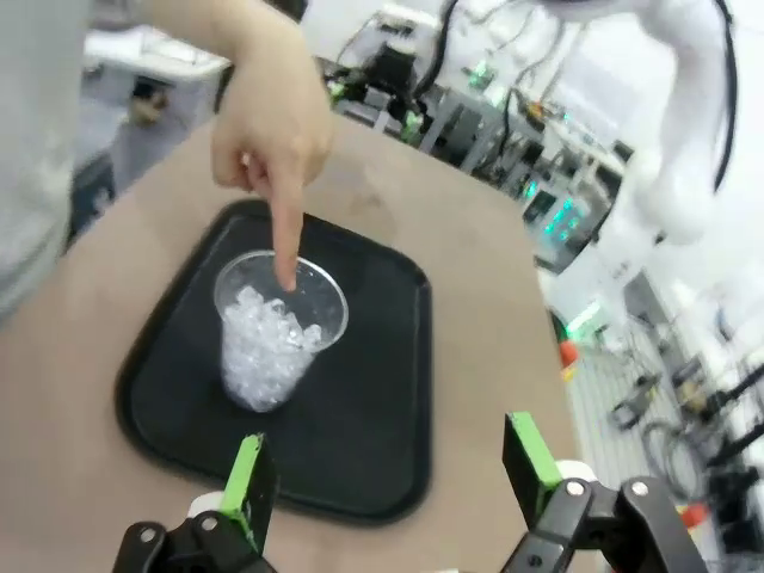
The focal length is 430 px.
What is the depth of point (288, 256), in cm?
27.3
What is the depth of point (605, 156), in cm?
220.8
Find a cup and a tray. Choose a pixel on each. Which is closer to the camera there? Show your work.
Cup: at (282, 315), depth ~ 31.8 cm
Tray: at (349, 438), depth ~ 35.4 cm
Compare the depths: 31.8 < 35.4
Answer: cup
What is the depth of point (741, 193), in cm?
206.5
